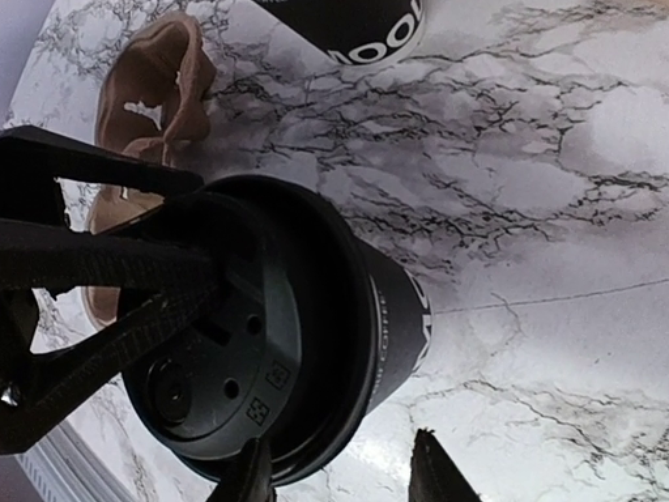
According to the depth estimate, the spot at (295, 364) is 10 cm from the camera.
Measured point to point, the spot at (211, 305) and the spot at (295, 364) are 3 cm apart.
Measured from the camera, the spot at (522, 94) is 20 cm away.
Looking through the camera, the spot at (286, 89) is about 27 cm away.
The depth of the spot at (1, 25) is 48 cm.
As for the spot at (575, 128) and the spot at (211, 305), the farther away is the spot at (575, 128).
